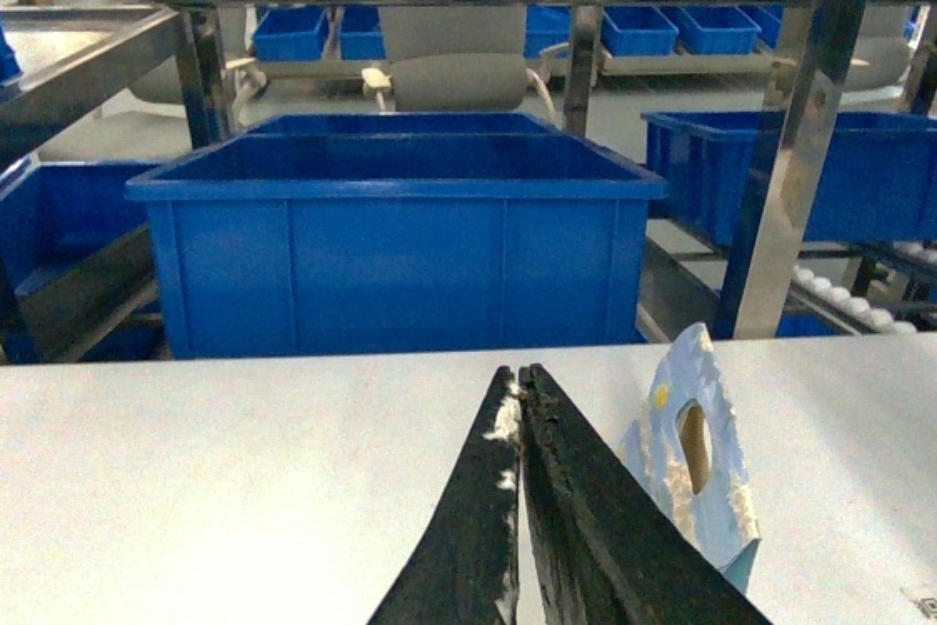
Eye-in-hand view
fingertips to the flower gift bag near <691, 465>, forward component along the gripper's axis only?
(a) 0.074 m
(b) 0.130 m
(b)

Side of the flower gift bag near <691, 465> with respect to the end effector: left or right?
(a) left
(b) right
(b)

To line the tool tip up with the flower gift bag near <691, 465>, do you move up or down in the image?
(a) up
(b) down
(b)

